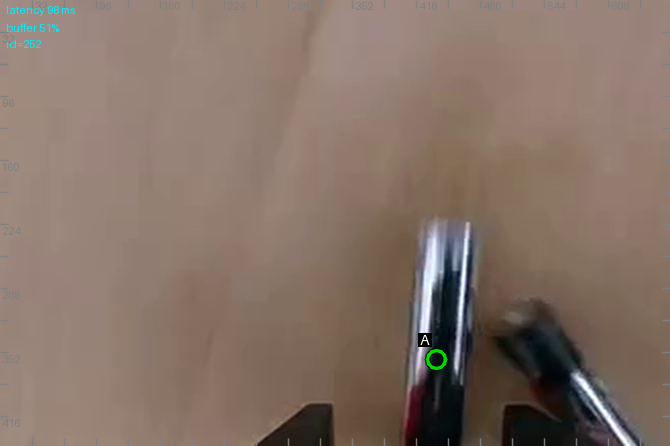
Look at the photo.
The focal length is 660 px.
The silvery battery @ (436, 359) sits 10.2 cm from the camera.
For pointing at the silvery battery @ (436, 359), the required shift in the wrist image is up.
